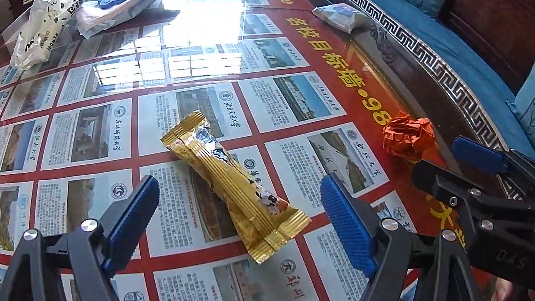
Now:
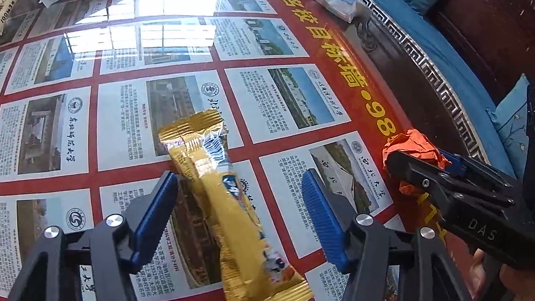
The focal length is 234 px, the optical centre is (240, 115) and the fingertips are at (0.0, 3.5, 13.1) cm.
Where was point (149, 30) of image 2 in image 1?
[176, 54]
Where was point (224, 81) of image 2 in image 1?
[237, 89]
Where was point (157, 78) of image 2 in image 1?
[184, 90]
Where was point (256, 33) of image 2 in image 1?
[264, 51]
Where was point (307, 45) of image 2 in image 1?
[308, 57]
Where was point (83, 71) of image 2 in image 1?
[124, 87]
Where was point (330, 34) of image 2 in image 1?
[331, 45]
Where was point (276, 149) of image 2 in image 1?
[278, 137]
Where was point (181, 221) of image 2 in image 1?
[201, 189]
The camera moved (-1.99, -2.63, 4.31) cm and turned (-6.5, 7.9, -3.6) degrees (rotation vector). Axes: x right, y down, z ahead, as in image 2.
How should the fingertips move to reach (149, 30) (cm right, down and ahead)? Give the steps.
Same point in image 1: (176, 54)
Lens distortion: too large to triangulate
Depth ~ 20.4 cm
Right of the camera ~ -8.8 cm
Down from the camera ~ -8.2 cm
From the fingertips = (right, down, depth) - fingertips = (-8.8, -8.2, 20.4) - (0.0, 3.5, 13.1) = (-8.8, -11.7, 7.3) cm
Between the fingers? no
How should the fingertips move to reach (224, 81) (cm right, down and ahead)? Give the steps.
Same point in image 1: (237, 89)
Lens distortion: small
Without the rotation = (237, 89) rotated by (6.5, -7.9, 3.6) degrees = (207, 60)
Shift in y = 60 - 81 = -21 px
Pixels from centre = 60 - 115 = -55 px
Depth = (focal length * move down - pixels from centre * move ahead) / shift = (234 * (-2.63) - (-55) * 4.31) / (-21) = (-615.42 - (-237.05)) / (-21) = -378.37 / (-21) = 18.0 cm
Right of the camera = (x - centre x) * depth / focal length = (224 - 240) * 18.0 / 234 = -1.2 cm
Down from the camera = (y - centre y) * depth / focal length = (81 - 115) * 18.0 / 234 = -2.6 cm
From the fingertips = (right, down, depth) - fingertips = (-1.2, -2.6, 18.0) - (0.0, 3.5, 13.1) = (-1.2, -6.1, 4.9) cm
Between the fingers? no
